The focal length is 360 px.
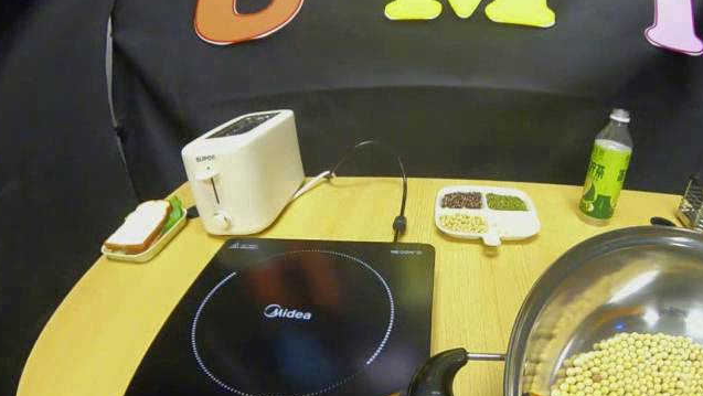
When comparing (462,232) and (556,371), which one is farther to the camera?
(462,232)

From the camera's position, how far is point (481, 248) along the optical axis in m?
0.438

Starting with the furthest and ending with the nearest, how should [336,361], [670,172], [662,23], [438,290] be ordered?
[670,172] > [662,23] > [438,290] > [336,361]

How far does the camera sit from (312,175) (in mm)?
818

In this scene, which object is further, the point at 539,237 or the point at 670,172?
the point at 670,172

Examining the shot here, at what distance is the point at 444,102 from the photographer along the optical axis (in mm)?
682

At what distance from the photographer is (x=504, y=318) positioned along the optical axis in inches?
12.27

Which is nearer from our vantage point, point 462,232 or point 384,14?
point 462,232

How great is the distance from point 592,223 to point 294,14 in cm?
76.0

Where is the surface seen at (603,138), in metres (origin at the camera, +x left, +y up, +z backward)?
(-0.351, 0.115, -0.412)

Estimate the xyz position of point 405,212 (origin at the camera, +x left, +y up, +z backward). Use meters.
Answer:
(-0.087, -0.026, -0.563)

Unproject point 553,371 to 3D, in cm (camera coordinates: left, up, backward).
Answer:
(-11.4, -11.7, -15.9)

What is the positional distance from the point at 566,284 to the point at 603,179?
1.197 feet

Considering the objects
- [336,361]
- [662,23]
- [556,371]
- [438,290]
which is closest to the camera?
[556,371]

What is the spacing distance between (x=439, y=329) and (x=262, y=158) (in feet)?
1.243

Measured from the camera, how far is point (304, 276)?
0.366m

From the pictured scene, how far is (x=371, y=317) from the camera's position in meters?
0.298

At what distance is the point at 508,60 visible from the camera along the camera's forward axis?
612mm

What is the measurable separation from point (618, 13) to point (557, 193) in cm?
48.3

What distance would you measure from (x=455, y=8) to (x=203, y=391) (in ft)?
2.560

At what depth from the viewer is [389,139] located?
747mm

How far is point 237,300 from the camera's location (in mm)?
341

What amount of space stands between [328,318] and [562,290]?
20.8cm
